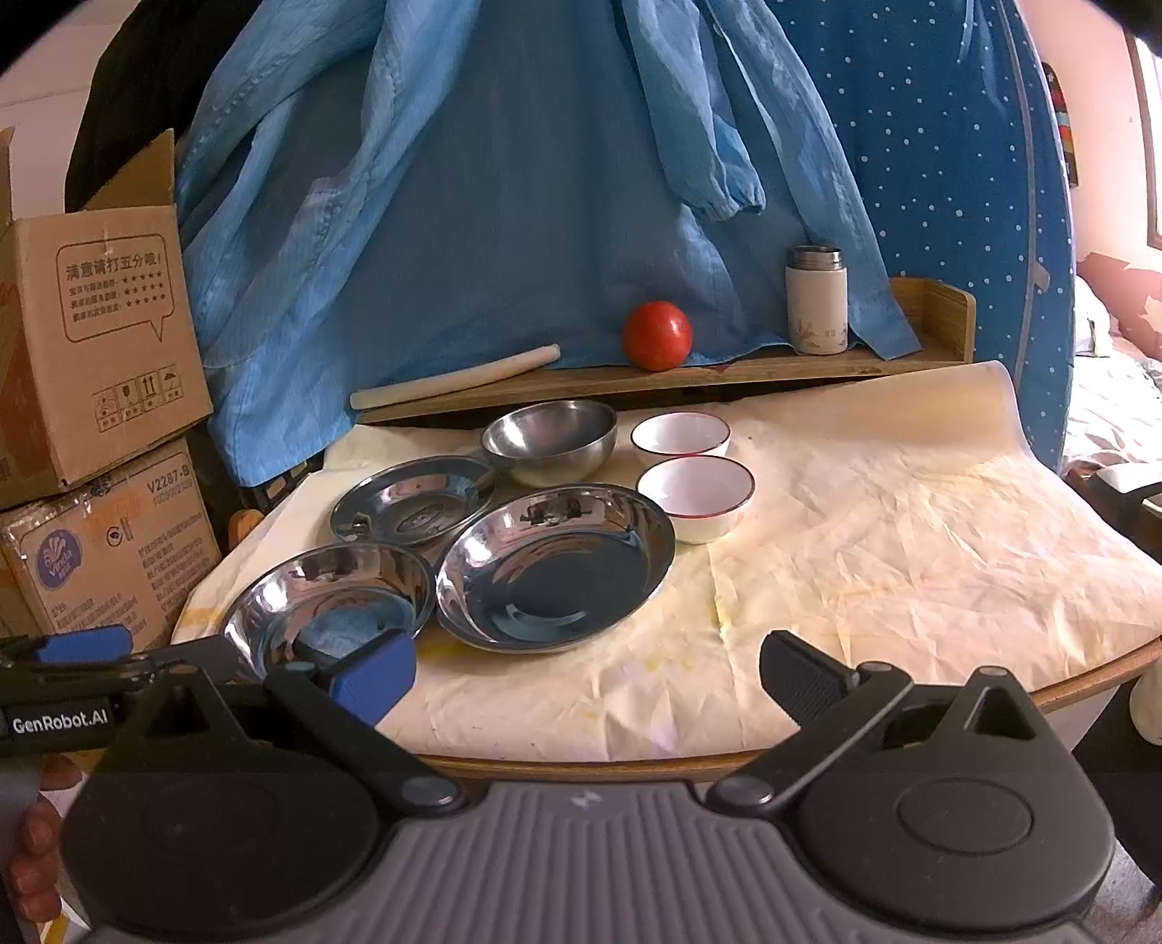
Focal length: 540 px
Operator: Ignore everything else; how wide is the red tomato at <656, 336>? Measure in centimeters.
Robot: 7.0 centimeters
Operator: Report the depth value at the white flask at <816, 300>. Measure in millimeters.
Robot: 479 millimeters
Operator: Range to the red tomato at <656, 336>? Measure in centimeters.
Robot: 49.9 centimeters
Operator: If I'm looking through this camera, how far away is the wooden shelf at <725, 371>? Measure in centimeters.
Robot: 50.8 centimeters
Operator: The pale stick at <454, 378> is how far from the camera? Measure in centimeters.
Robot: 55.5 centimeters
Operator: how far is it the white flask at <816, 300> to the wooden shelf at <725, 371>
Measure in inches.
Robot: 4.8 inches
